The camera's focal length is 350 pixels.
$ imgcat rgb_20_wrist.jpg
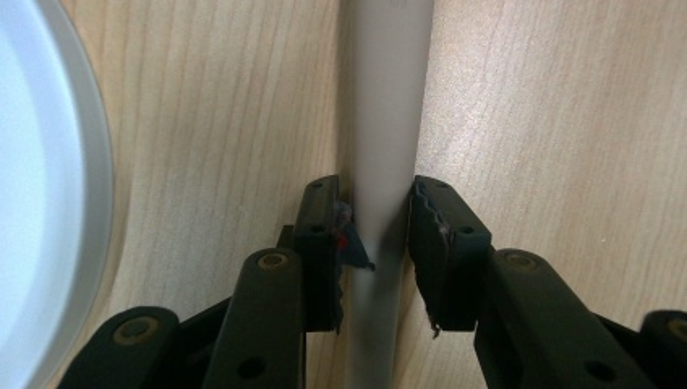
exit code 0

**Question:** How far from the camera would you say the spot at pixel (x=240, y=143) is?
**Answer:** 11.2 cm

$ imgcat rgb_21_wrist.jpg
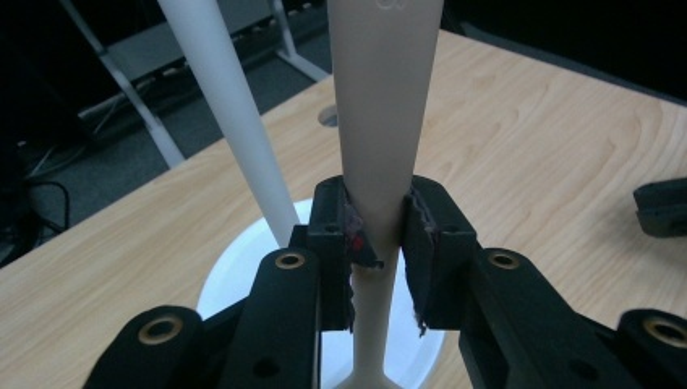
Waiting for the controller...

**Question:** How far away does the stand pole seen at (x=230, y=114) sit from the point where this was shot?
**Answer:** 17.0 cm

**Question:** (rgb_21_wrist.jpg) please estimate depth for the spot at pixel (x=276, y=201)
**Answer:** 20.1 cm

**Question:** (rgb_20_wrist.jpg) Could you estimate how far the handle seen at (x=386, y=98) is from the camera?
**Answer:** 8.2 cm

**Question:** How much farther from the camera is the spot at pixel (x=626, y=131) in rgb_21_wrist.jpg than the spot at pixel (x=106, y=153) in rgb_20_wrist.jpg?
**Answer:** 25.6 cm

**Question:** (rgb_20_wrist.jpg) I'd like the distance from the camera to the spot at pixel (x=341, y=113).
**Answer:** 11.2 cm

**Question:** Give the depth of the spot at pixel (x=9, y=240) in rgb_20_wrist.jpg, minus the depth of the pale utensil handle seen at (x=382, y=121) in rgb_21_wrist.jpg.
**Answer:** 2.6 cm

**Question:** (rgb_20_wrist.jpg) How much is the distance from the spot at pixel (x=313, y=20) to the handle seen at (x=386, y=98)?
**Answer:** 4.7 cm

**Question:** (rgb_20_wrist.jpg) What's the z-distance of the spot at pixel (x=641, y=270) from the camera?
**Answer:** 11.6 cm

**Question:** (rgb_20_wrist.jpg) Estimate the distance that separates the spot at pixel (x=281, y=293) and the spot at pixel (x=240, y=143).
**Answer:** 6.4 cm

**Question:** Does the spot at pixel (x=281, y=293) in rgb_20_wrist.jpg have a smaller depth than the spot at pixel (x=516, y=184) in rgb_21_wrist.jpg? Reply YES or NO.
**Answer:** YES

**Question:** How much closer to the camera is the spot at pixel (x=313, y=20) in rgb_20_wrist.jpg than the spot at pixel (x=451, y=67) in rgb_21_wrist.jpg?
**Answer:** 38.4 cm

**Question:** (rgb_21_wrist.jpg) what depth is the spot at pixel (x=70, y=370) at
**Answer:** 29.9 cm

